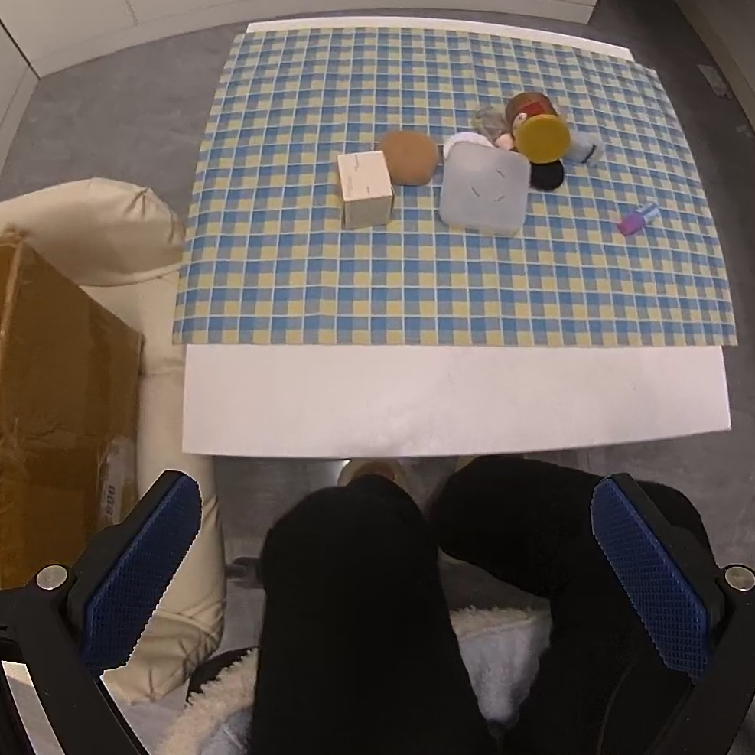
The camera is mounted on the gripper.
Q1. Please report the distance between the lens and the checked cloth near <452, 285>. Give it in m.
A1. 0.424

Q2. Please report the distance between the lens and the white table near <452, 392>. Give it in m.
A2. 0.401

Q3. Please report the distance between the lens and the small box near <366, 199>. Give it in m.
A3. 0.386

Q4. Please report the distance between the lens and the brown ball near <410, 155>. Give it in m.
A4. 0.441

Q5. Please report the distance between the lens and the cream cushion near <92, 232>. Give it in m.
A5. 0.380

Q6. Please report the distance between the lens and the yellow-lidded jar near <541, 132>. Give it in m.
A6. 0.410

